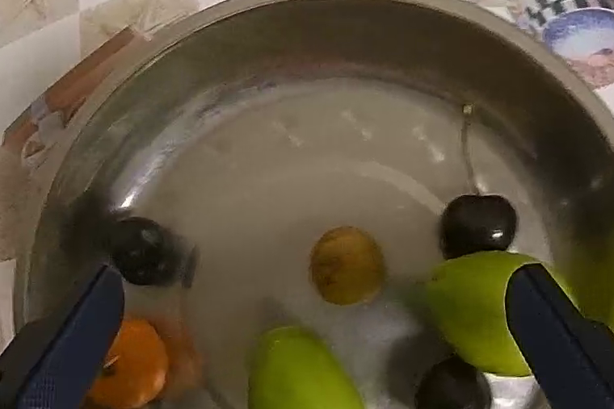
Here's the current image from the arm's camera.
If the image were wrongly displayed as its mirror image, which way would one look from the small yellow-brown round fruit @ (346, 263) to find the orange @ (132, 380), right or left?
Answer:
right
Counting items across the picture from one side, which side, left or right, should you count from for the small yellow-brown round fruit @ (346, 263) to be counted after the orange @ (132, 380)?
Answer:
left
